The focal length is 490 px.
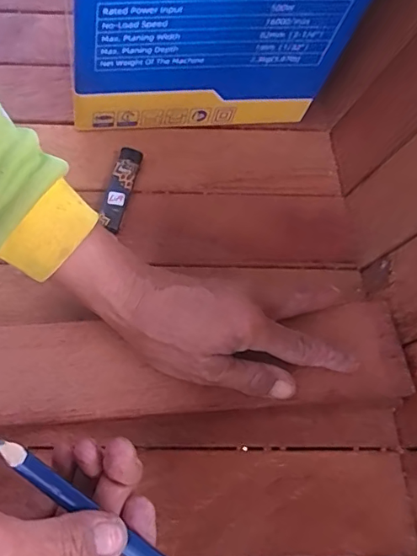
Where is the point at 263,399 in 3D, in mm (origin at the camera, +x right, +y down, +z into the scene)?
(31, 79, 329)

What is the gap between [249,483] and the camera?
32.9cm

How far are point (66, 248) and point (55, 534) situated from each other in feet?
0.490

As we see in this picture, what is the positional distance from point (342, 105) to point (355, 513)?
1.058 ft

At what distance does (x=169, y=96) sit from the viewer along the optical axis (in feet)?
1.323

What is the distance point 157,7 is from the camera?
1.075 ft

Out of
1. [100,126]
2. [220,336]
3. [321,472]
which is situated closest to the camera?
[220,336]

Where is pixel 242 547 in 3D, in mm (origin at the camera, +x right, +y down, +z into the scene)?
(17, 168, 311)

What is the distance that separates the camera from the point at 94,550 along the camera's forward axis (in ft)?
0.666

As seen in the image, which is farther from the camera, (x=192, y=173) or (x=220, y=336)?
(x=192, y=173)

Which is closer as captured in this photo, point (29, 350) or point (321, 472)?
point (29, 350)

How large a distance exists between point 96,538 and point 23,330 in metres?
0.149

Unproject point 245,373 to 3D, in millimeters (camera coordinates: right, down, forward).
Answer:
(19, 59, 312)

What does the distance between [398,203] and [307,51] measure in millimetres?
130

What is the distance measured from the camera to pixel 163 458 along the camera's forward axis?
0.321 m

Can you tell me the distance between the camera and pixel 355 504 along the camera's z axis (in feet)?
1.121

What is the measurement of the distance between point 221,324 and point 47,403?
11.8 centimetres

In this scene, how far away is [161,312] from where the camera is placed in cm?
29.8

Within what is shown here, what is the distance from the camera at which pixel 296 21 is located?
36.9cm

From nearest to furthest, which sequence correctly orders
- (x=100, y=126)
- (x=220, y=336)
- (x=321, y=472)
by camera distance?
(x=220, y=336)
(x=321, y=472)
(x=100, y=126)

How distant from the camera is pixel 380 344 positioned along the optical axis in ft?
1.211

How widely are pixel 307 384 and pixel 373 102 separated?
0.238 meters

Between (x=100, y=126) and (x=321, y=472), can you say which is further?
(x=100, y=126)
